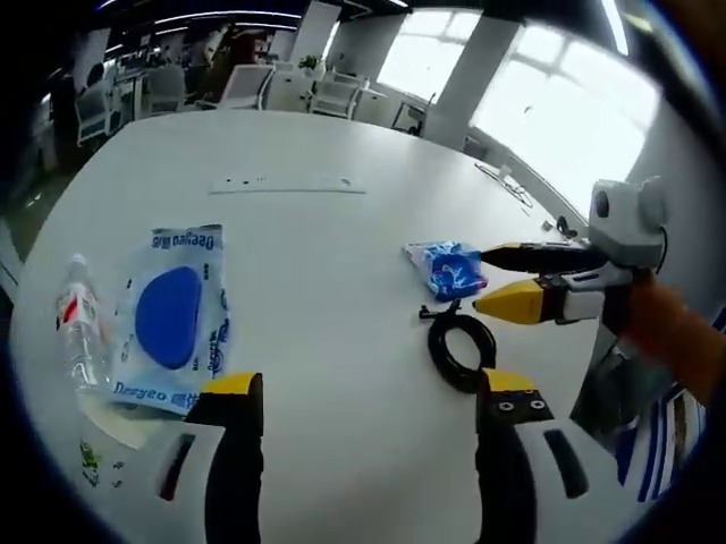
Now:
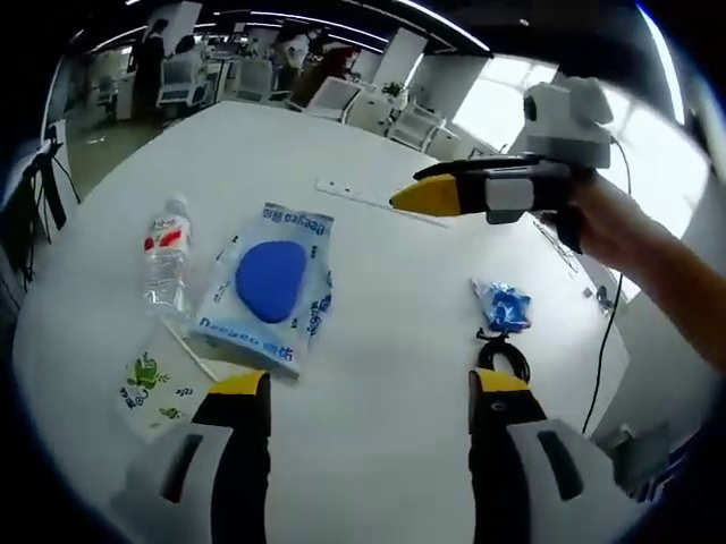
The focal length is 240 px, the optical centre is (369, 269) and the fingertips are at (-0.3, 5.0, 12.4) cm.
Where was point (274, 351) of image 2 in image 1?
[183, 401]
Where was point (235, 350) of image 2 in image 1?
[148, 410]
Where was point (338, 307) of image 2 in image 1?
[239, 332]
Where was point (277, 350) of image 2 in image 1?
[185, 399]
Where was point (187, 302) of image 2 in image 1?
[98, 372]
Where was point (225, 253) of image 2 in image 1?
[121, 304]
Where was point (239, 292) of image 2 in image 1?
[142, 344]
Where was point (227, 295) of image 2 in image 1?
[132, 350]
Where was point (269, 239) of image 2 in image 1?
[161, 272]
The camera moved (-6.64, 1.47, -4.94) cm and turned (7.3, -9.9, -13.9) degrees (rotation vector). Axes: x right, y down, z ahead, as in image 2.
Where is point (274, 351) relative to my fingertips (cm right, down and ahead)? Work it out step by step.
In image 1: (183, 401)
Lens distortion: too large to triangulate
Estimated depth ≈ 18.4 cm
Right of the camera ≈ -8.1 cm
Down from the camera ≈ 7.0 cm
Offset = (right, down, depth) - fingertips = (-8.1, 7.0, 18.4) - (-0.3, 5.0, 12.4) = (-7.8, 2.0, 6.0) cm
Between the fingers? no
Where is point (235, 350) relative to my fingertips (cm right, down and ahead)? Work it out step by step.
In image 1: (148, 410)
Lens distortion: too large to triangulate
Estimated depth ≈ 18.1 cm
Right of the camera ≈ -12.0 cm
Down from the camera ≈ 7.3 cm
Offset = (right, down, depth) - fingertips = (-12.0, 7.3, 18.1) - (-0.3, 5.0, 12.4) = (-11.7, 2.3, 5.7) cm
Between the fingers? no
